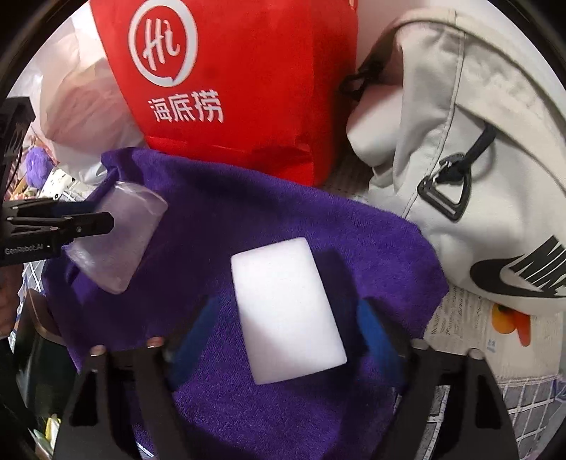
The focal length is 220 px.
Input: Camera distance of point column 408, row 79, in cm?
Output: 8.2 cm
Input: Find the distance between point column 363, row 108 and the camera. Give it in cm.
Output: 12.9 cm
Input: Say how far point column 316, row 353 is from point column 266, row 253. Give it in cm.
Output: 6.4 cm
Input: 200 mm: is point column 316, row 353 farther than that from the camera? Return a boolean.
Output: false
